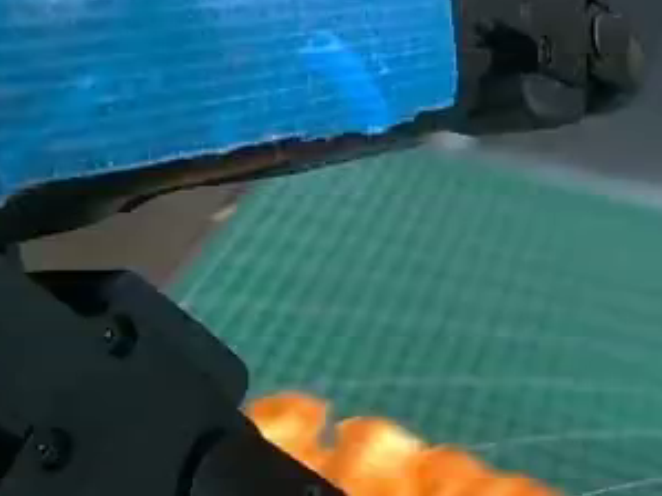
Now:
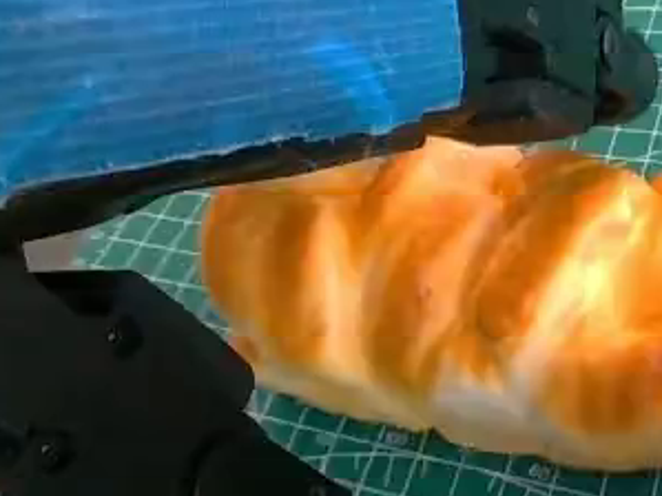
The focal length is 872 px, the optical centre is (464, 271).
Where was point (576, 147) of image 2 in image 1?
[444, 432]
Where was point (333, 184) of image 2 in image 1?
[303, 456]
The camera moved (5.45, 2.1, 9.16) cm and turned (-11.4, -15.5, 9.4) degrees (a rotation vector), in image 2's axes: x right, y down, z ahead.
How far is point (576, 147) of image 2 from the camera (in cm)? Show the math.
In image 1: (444, 432)
Lens distortion: small
With the camera's turn undone = (444, 432) rotated by (11.4, 15.5, -9.4) degrees = (695, 240)
Shift in x = 695 - 576 = 119 px
Pixels from centre = 695 - 464 = 231 px
Depth = (focal length * move right - pixels from centre * move ahead) / shift = (872 * 5.45 - 231 * 9.16) / 119 = (4752.4 - 2115.96) / 119 = 2636.44 / 119 = 22.2 cm
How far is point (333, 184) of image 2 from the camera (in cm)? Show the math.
In image 1: (303, 456)
Lens distortion: small
With the camera's turn undone = (303, 456) rotated by (11.4, 15.5, -9.4) degrees = (559, 282)
Shift in x = 559 - 333 = 226 px
Pixels from centre = 559 - 464 = 95 px
Depth = (focal length * move right - pixels from centre * move ahead) / shift = (872 * 5.45 - 95 * 9.16) / 226 = (4752.4 - 870.2) / 226 = 3882.2 / 226 = 17.2 cm
